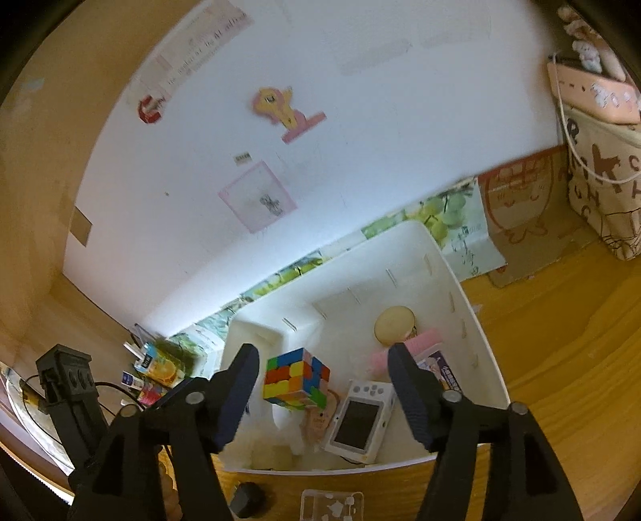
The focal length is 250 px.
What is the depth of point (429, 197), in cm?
25.2
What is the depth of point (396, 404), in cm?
23.3
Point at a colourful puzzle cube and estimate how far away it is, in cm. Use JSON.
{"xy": [297, 379], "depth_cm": 24.8}
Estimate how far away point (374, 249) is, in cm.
29.9
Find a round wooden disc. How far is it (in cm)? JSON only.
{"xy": [395, 325], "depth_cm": 28.5}
